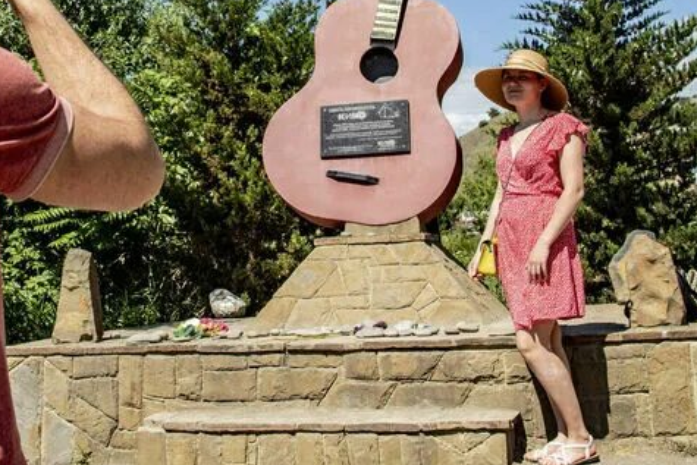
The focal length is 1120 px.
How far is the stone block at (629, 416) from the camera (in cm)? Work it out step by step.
Endpoints: (606, 414), (651, 414)
True size ≈ 24.9 cm
Apparent size = 651 - 606 = 45 px
Depth = focal length × true size / apparent size = 1120 × 24.9 / 45 = 619.7 cm
